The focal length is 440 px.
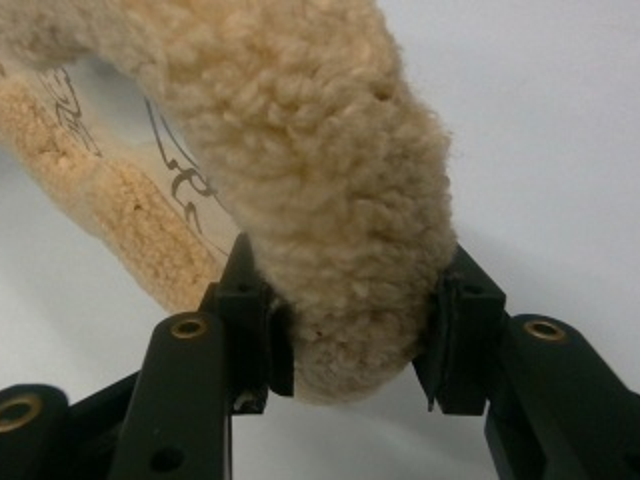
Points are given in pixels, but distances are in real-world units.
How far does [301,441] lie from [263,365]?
0.09m

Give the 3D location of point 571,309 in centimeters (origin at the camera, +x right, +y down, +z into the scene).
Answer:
(9.5, 2.6, 17.0)

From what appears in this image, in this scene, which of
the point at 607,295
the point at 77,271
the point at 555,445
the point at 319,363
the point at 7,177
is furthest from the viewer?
the point at 7,177

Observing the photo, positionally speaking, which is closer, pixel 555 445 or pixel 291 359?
pixel 555 445

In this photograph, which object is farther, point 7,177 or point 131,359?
point 7,177

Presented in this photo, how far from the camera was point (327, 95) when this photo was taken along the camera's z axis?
0.06 m

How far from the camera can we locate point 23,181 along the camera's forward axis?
23.9 centimetres

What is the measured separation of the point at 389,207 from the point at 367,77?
0.02 metres

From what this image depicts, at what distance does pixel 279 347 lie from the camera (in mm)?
83

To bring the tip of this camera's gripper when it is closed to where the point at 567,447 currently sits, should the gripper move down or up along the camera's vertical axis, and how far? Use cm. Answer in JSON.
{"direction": "down", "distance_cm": 1.7}

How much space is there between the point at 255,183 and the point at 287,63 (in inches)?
0.73

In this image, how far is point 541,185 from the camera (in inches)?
8.03

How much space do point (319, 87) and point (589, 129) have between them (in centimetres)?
20.8

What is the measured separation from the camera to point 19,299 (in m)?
0.19

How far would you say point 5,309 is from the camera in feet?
0.63

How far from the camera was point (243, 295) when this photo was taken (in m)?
0.07

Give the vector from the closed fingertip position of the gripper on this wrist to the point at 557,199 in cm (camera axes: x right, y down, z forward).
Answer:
(10.2, -2.5, 8.6)

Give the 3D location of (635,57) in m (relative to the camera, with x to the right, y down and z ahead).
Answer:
(0.173, -0.101, 0.247)

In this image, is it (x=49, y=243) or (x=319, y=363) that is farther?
(x=49, y=243)

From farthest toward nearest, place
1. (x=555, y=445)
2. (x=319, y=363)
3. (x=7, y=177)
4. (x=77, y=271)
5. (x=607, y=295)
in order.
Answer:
(x=7, y=177), (x=77, y=271), (x=607, y=295), (x=319, y=363), (x=555, y=445)

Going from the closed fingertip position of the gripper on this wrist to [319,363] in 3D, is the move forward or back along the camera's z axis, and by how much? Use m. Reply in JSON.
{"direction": "back", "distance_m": 0.028}

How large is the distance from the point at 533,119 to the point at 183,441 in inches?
9.20

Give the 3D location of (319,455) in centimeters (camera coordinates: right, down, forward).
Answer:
(-0.1, 7.3, 14.8)

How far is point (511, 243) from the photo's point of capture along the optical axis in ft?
0.62

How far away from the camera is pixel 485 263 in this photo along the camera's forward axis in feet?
0.60

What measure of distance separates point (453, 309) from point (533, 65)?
9.01 inches

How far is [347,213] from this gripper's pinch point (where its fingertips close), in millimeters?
43
